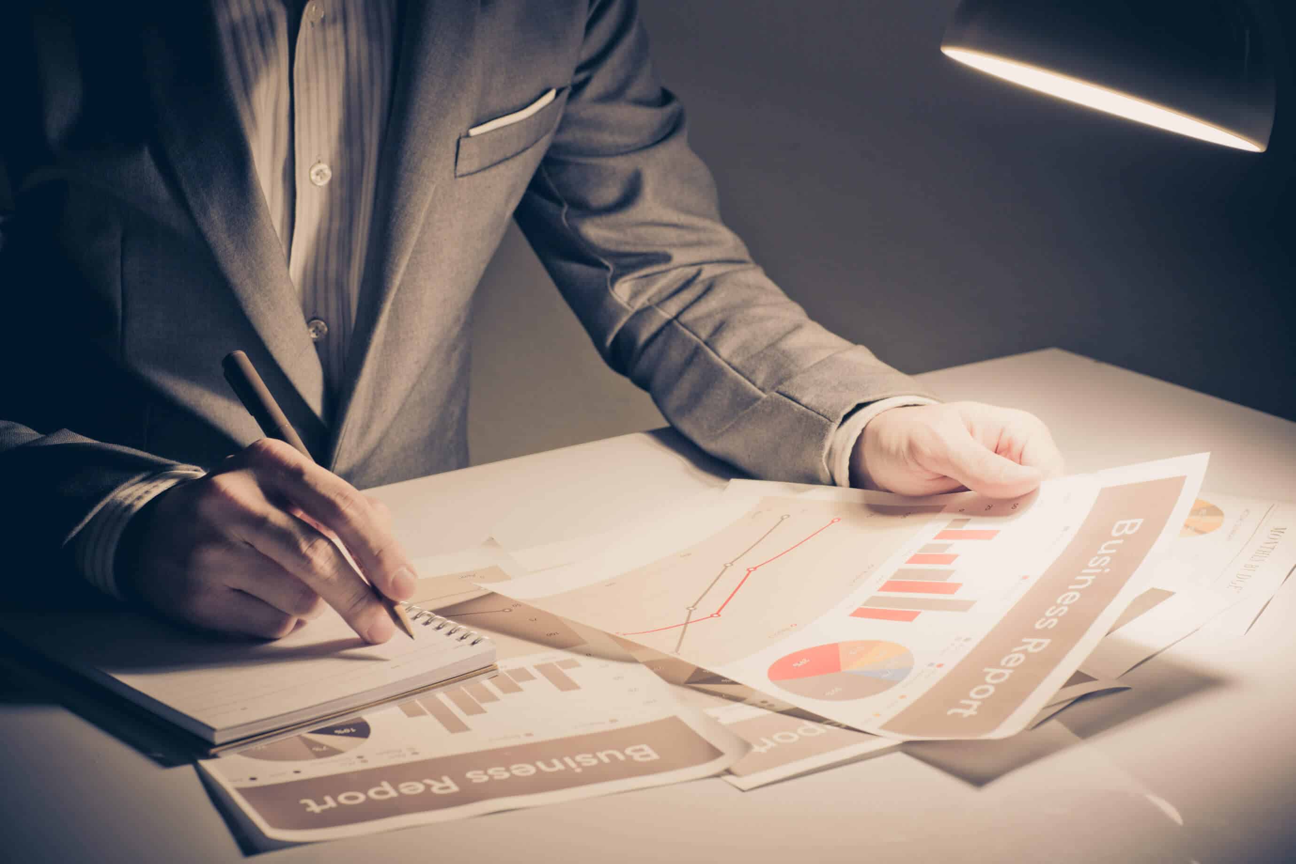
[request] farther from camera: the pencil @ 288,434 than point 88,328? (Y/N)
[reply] N
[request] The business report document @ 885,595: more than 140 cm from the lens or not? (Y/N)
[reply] N
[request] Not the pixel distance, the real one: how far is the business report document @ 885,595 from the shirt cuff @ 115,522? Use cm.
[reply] It comes to 32.8 cm.
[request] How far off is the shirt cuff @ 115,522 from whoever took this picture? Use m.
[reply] About 0.638 m from the camera.
